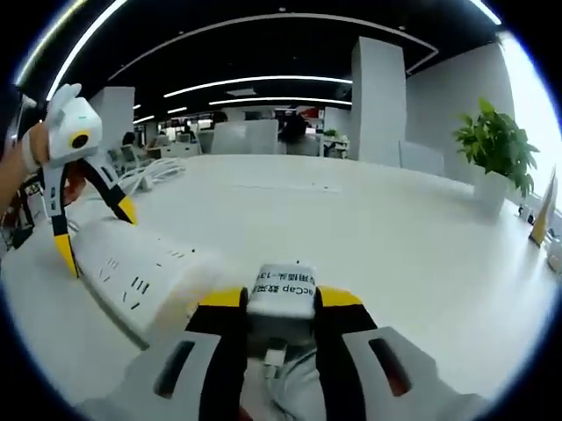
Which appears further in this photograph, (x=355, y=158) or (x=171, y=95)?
(x=171, y=95)

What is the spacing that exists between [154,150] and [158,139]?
0.768m

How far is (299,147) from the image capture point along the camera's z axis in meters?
1.831

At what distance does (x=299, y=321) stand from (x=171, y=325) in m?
0.085

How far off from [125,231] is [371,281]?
242 millimetres

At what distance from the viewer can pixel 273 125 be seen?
1041 millimetres

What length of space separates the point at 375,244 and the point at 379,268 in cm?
4.4

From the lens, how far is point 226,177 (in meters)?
0.456

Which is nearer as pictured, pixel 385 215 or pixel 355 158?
pixel 385 215

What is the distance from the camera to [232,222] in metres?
0.233

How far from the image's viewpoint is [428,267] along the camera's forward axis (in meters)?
0.141

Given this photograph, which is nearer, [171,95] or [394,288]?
[394,288]

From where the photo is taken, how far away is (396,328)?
90 mm

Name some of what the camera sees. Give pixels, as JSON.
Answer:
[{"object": "strip", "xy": [140, 276]}]

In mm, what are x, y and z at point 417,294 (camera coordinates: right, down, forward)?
(117, 72, 114)

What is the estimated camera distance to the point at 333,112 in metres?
4.553

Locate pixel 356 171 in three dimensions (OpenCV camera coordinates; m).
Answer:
(0.257, -0.131, 0.588)

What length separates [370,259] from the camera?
16.6 centimetres
